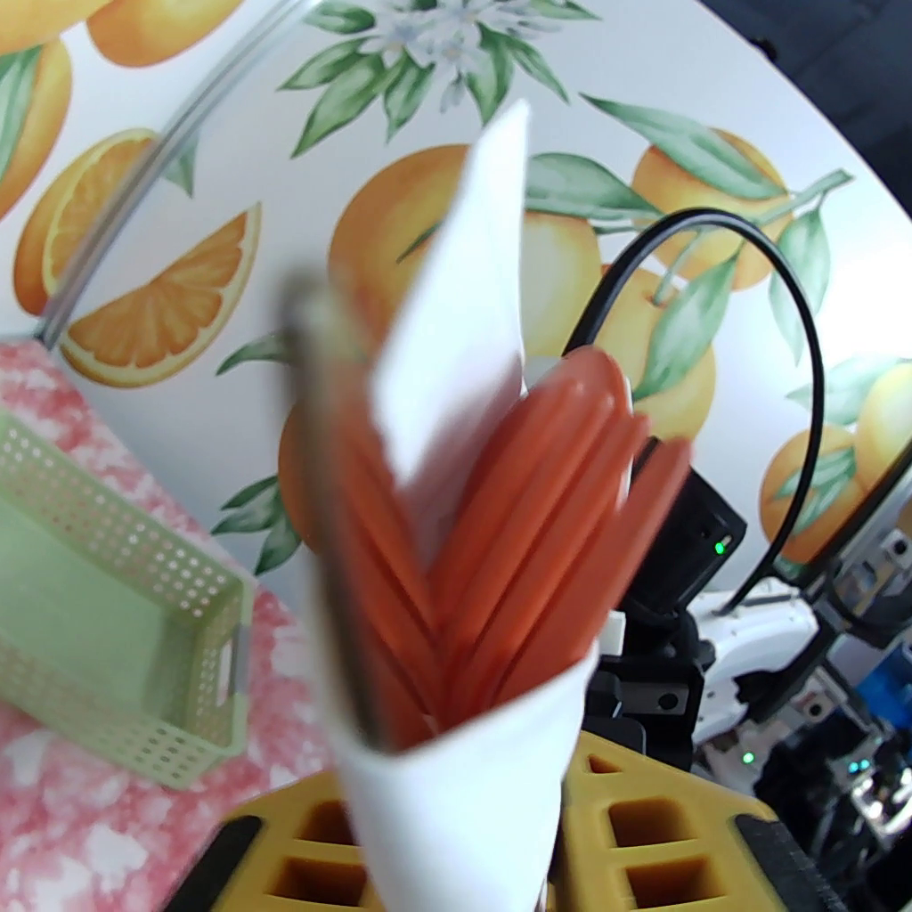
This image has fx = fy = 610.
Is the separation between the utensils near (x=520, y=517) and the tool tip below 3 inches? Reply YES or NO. YES.
